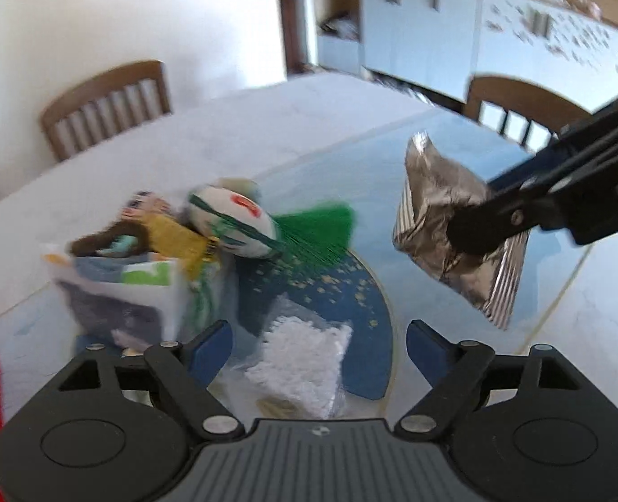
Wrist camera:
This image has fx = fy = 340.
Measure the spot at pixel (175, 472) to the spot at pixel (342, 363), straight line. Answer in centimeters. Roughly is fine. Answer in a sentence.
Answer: My estimate is 16 cm.
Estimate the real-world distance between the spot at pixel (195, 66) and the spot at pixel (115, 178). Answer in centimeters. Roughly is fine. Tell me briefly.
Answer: About 91 cm apart.
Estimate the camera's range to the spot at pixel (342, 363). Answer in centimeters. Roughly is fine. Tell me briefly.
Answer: Close to 20 cm.
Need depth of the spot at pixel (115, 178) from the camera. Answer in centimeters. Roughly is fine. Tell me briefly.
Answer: Estimated at 38 cm.
